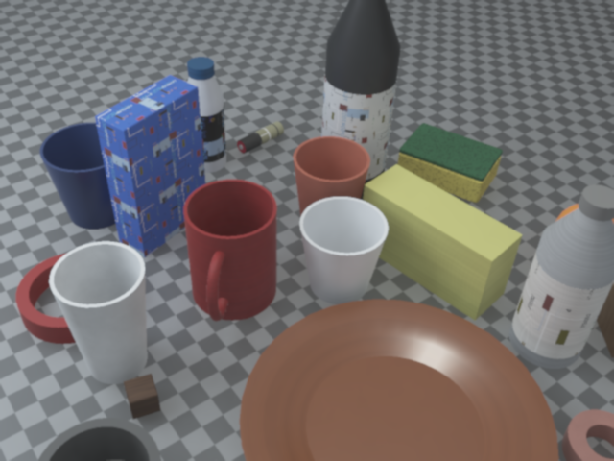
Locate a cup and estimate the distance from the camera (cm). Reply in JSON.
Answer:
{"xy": [80, 185], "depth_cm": 72.6}

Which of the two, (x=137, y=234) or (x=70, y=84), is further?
(x=70, y=84)

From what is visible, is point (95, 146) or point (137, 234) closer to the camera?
point (137, 234)

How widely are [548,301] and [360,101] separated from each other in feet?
0.90

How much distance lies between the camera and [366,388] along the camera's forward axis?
2.069ft

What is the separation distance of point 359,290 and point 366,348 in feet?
0.21

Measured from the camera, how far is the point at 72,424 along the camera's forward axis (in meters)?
0.60

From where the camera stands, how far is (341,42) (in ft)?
2.31

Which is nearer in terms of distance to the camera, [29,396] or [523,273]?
[29,396]

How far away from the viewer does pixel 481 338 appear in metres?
0.66

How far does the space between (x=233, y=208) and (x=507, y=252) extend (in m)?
0.27

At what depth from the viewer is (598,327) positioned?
69.9 centimetres

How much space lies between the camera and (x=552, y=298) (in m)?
0.61

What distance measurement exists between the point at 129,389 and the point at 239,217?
0.663ft

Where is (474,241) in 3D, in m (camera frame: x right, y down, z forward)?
(0.157, 0.010, 0.665)

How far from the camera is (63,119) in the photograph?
0.94 meters

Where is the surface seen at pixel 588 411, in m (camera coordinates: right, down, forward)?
(0.239, 0.154, 0.602)

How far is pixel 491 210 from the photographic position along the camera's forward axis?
2.715 feet
